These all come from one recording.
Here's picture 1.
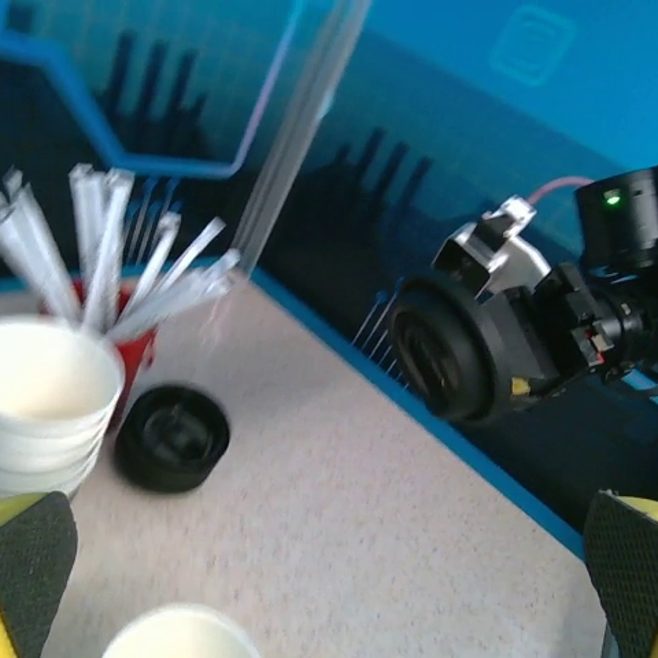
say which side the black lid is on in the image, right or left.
left
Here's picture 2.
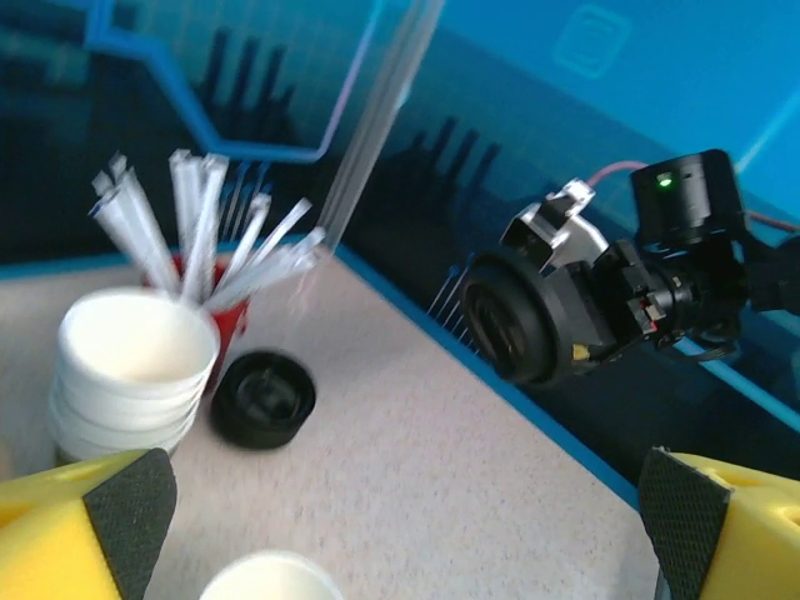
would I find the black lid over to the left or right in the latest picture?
left
